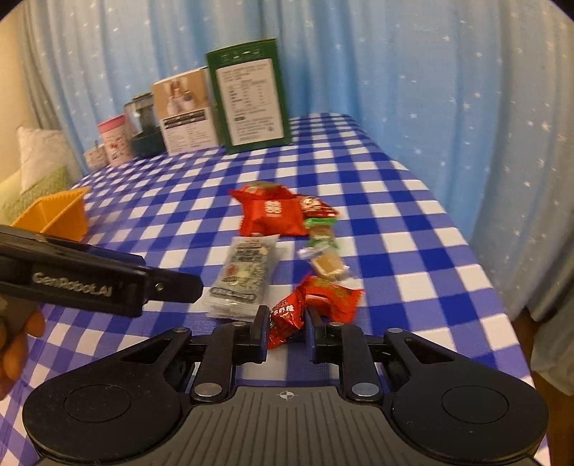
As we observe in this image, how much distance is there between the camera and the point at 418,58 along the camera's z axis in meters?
0.512

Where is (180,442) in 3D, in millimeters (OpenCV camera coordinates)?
(-20, 38, 39)

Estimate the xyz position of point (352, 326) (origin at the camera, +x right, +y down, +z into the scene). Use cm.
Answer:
(2.4, 2.9, 9.4)

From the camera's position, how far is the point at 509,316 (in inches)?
32.48

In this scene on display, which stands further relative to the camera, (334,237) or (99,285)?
(334,237)

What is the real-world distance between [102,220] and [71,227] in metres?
0.065

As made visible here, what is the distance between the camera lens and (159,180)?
435 mm

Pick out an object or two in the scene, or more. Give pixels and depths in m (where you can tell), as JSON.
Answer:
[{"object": "green-wrapped candy", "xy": [320, 233], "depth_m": 0.239}, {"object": "clear packet", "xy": [248, 272]}, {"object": "orange basket", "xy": [53, 214]}, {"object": "small red candy", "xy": [283, 315], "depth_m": 0.137}, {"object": "pink cup", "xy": [114, 140], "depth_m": 0.585}, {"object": "big red packet", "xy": [272, 213], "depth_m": 0.253}]

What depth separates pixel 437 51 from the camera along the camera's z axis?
1.562 ft

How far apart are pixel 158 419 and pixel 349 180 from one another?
1.092 feet

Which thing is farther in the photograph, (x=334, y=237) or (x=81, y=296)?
(x=334, y=237)

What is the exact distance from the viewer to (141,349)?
0.073 meters

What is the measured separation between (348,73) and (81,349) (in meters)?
0.817

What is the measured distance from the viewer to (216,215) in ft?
1.034

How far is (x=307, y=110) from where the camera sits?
0.690 m

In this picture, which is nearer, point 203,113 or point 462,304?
point 462,304

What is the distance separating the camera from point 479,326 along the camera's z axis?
149mm

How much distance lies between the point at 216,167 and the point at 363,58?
1.695ft
